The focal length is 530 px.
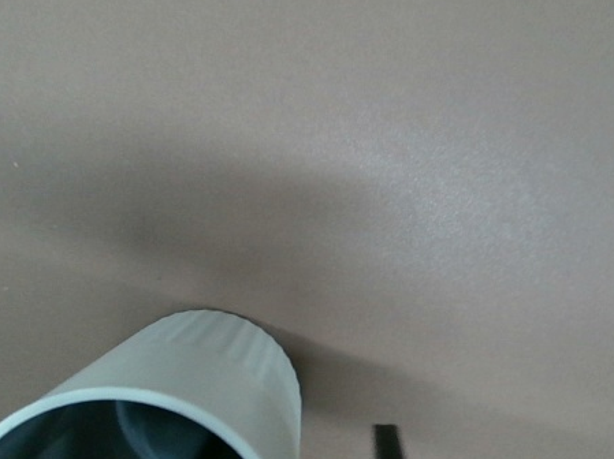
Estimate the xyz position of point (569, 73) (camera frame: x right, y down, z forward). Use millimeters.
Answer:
(100, -59, 197)

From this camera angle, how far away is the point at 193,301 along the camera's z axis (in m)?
0.210

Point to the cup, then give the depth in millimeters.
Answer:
(172, 400), 123 millimeters

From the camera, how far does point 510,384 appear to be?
0.676 feet

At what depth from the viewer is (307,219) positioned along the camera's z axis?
0.206m

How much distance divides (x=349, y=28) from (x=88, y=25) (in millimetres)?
97

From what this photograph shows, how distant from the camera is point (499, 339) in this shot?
8.07 inches

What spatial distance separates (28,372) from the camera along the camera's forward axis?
0.215 meters

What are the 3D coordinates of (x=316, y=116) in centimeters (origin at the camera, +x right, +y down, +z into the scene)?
(0.4, -4.2, 20.3)

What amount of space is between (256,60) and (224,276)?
8.3 centimetres

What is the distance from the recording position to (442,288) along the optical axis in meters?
0.205

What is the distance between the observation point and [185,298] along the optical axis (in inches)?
8.27

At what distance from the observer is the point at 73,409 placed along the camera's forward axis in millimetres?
172

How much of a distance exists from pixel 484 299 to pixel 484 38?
0.327 feet

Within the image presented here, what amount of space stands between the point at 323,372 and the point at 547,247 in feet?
0.333
